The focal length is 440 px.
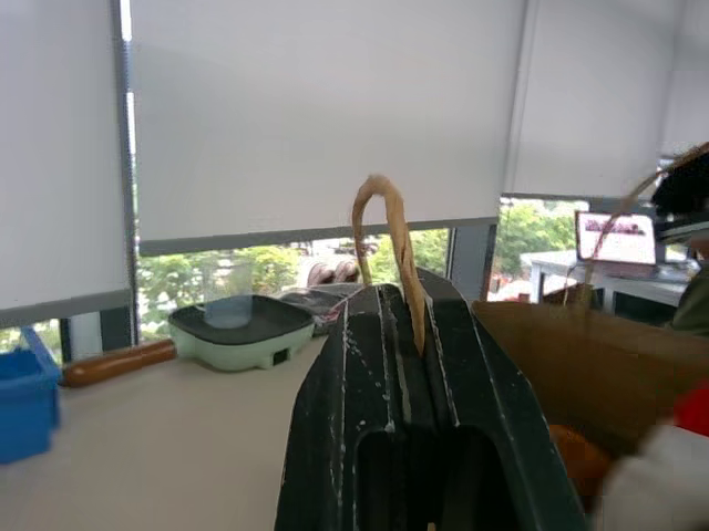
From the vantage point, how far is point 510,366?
66 millimetres

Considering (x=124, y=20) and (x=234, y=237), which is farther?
(x=234, y=237)

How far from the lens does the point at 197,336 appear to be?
22.54 inches

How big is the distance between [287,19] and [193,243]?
48.2 centimetres

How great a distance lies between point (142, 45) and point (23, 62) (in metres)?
0.178

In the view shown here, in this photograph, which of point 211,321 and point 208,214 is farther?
point 208,214

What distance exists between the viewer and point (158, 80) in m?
0.720

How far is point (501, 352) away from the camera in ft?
0.222

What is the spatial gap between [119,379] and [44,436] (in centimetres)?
13.3

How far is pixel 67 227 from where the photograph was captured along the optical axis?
641 millimetres

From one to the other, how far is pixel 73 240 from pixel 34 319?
124 millimetres

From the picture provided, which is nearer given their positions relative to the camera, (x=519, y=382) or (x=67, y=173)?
(x=519, y=382)

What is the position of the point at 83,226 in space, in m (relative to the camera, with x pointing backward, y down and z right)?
(-0.659, -0.061, -0.411)

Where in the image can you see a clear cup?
[228,294]

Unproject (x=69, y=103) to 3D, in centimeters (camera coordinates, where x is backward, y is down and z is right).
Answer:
(-61.5, -23.2, -40.6)

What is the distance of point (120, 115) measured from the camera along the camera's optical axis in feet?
2.209

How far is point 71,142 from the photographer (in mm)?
627

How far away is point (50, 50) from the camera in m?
0.586
